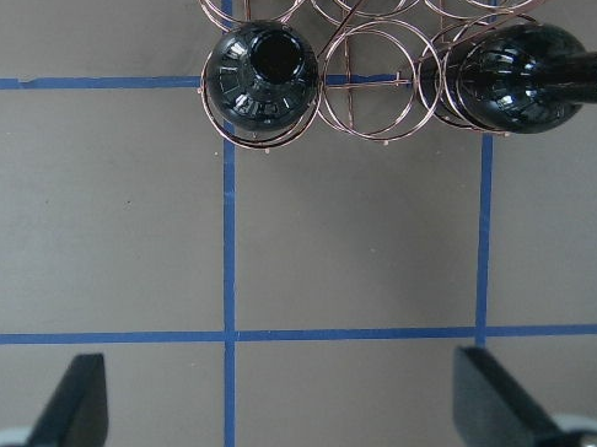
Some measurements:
forward TCP travel left to the bottle at pixel 262,66: 11.0 centimetres
wrist-cam vertical offset from the tool axis to the bottle at pixel 262,66: 8.8 centimetres up
